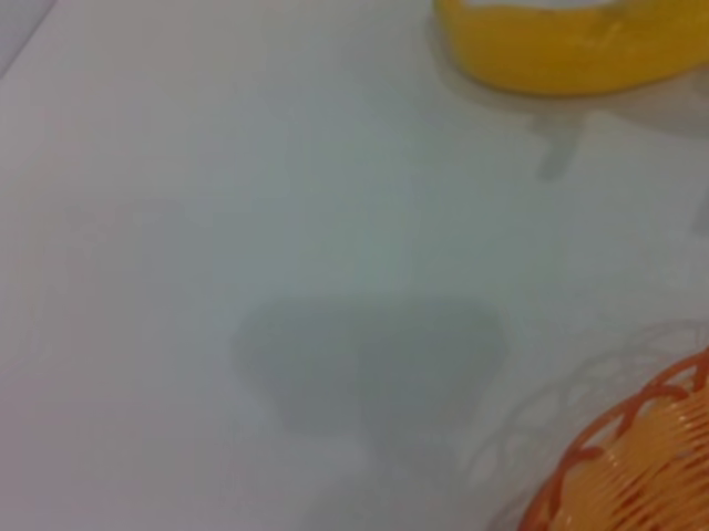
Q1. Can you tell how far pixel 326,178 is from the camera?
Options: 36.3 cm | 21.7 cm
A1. 36.3 cm

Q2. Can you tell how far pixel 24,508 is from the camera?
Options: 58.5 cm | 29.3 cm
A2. 29.3 cm

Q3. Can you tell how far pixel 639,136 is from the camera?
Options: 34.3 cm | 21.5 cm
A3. 34.3 cm

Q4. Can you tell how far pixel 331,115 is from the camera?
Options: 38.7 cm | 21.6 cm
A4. 38.7 cm

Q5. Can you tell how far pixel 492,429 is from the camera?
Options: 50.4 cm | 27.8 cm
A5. 27.8 cm

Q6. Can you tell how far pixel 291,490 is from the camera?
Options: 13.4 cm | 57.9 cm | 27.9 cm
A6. 27.9 cm

